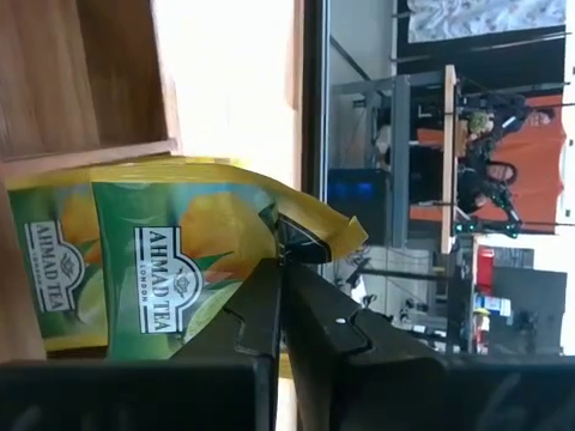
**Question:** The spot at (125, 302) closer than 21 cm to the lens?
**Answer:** Yes.

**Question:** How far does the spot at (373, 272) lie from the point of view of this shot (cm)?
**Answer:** 308.0 cm.

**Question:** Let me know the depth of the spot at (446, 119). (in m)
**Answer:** 2.334 m.

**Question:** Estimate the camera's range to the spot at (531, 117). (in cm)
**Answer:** 324.2 cm.

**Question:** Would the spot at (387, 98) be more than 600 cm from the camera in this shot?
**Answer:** No.

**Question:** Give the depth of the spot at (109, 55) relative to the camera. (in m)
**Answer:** 0.153 m.

